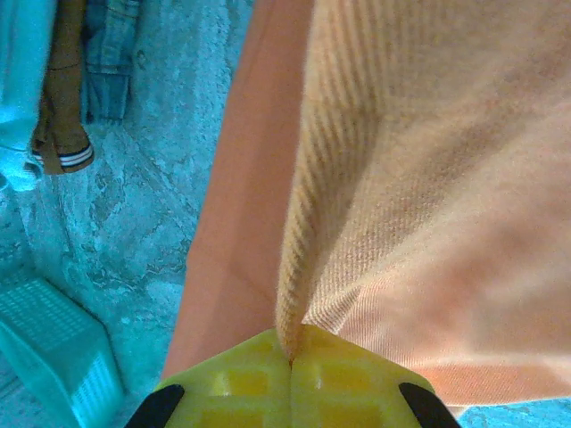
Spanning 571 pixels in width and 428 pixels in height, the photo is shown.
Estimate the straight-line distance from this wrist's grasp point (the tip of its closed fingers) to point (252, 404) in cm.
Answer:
3.6

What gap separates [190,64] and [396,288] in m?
0.198

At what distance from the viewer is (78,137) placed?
0.269 metres

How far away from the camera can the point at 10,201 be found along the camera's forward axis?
1.873ft

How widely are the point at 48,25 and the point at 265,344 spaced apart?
21.5cm

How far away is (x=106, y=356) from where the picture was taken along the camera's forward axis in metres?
0.649

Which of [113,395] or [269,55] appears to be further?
[113,395]

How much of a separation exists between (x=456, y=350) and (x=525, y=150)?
0.359ft

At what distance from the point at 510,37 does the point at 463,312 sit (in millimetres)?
124

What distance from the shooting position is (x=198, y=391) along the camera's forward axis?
0.062 m

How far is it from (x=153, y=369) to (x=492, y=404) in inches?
22.11

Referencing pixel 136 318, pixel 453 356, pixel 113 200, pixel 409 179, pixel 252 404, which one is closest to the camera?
pixel 252 404

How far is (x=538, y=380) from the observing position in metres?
0.178

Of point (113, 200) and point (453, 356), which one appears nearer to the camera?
point (453, 356)

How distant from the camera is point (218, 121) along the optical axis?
0.252 m

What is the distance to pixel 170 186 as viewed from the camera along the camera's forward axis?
0.320 m

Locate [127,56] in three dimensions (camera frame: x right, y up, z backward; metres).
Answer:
(-0.120, 0.119, -0.259)

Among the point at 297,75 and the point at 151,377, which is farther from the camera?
the point at 151,377

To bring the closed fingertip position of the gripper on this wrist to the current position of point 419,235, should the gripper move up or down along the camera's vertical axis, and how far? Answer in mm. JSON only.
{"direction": "up", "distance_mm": 26}

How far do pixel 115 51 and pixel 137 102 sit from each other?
0.159 feet

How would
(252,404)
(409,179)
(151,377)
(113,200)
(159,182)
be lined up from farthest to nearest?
(151,377) → (113,200) → (159,182) → (409,179) → (252,404)

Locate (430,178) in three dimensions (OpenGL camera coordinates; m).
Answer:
(0.054, 0.013, -0.130)

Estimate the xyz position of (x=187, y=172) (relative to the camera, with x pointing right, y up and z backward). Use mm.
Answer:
(-84, 36, -297)

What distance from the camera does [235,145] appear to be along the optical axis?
0.249 m

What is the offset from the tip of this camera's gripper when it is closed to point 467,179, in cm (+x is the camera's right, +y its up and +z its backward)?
(7.0, 4.9, -4.2)

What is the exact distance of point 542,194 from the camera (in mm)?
140

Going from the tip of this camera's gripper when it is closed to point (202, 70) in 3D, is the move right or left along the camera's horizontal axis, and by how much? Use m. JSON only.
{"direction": "left", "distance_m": 0.058}
